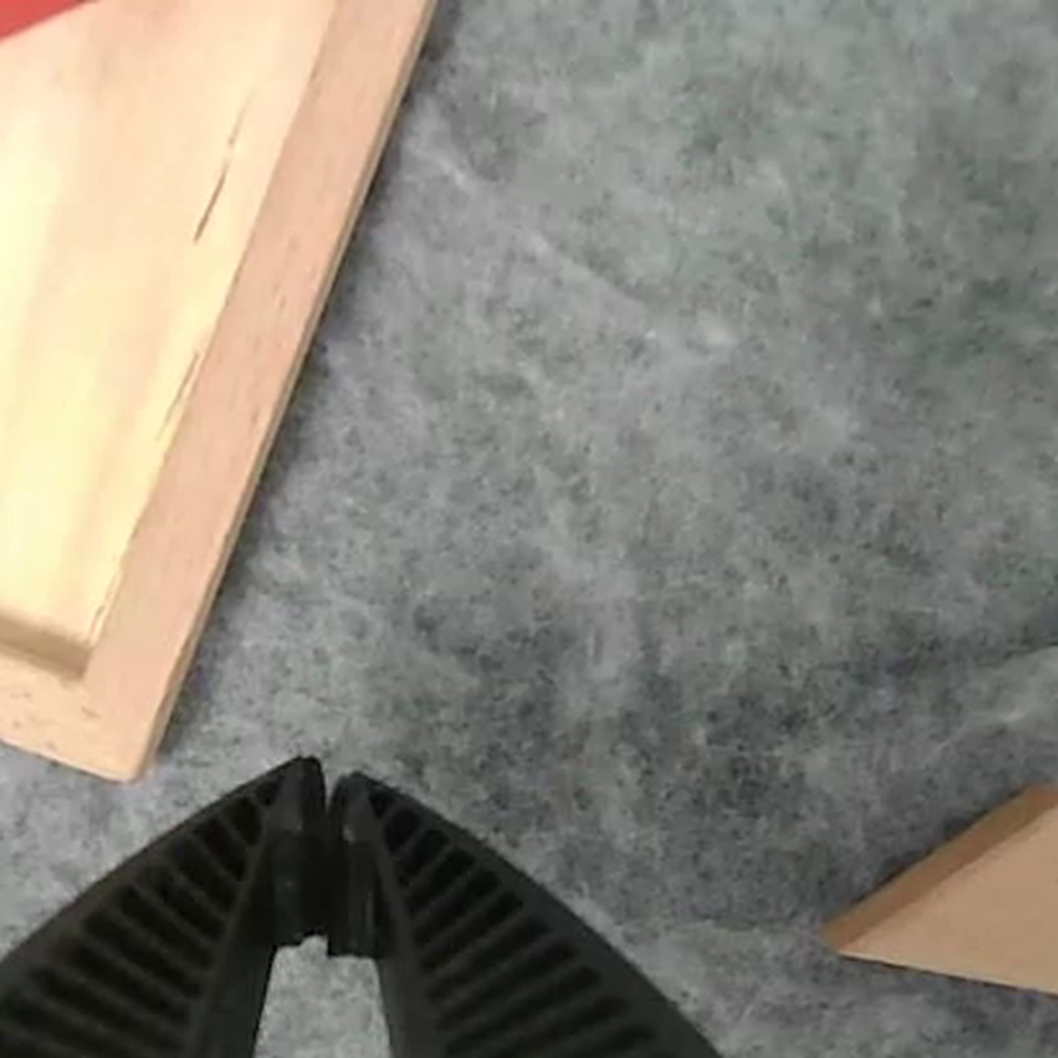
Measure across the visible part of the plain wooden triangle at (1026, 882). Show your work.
Physical span ≈ 2.4 cm
Edges: (1008, 984), (1044, 788)
Apparent span = √((1044 - 1008)² + (984 - 788)²) = 199 px
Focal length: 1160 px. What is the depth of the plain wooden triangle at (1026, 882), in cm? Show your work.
Depth = focal length × physical span / apparent span = 1160 × 2.4 / 199 = 14.0 cm
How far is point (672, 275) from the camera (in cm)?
14.2
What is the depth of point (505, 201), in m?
0.141
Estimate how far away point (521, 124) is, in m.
0.141
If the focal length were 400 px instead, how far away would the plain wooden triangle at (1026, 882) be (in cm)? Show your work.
Depth = focal length × physical span / apparent span = 400 × 2.4 / 199 = 4.8 cm
